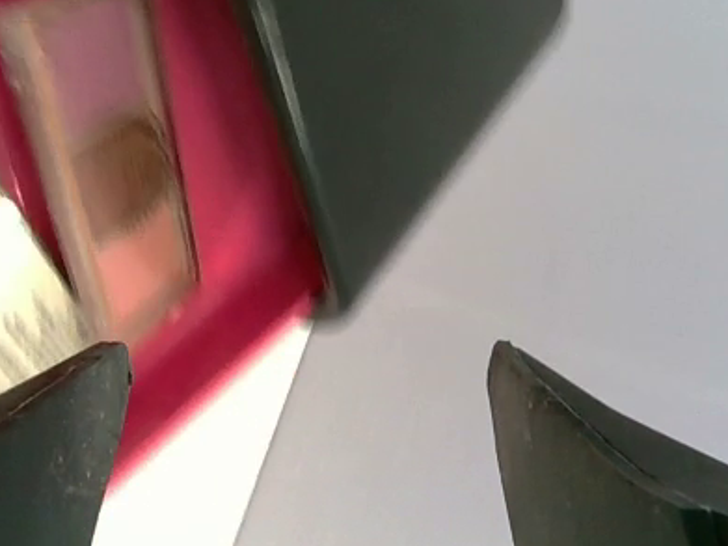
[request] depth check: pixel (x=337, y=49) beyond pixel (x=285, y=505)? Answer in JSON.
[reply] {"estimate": false}
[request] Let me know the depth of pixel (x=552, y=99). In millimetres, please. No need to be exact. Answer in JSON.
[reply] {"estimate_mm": 538}
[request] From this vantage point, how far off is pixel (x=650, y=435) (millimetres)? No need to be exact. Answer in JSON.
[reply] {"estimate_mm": 98}
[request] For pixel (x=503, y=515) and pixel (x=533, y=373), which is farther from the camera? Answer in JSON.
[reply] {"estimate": "pixel (x=503, y=515)"}
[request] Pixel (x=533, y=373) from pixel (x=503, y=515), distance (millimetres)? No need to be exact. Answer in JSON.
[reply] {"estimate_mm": 407}
